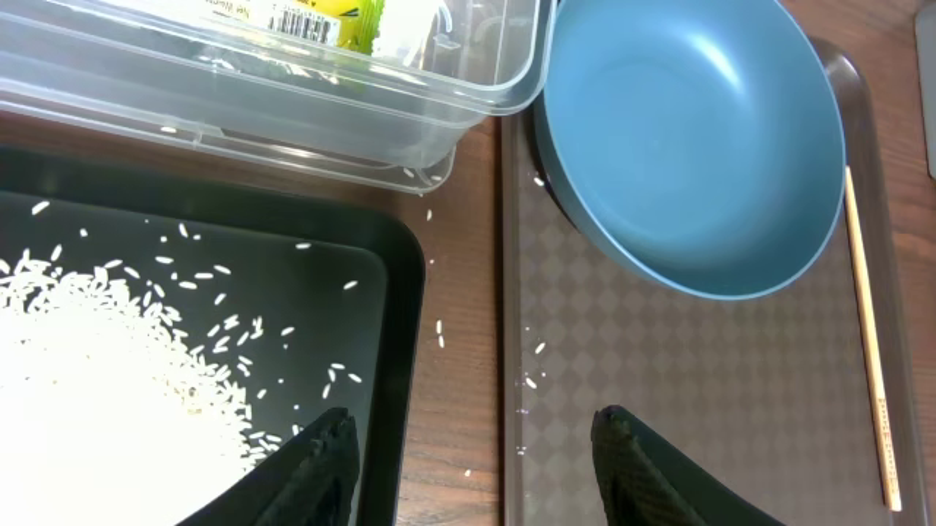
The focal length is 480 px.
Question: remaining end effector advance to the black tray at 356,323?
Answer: About 123 millimetres.

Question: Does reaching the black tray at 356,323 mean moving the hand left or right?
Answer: Left.

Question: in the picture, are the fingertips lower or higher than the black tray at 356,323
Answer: Lower.

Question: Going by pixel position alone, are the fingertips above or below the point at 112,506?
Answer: Above.

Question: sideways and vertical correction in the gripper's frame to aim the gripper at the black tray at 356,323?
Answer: Left by 55 millimetres, down by 55 millimetres.

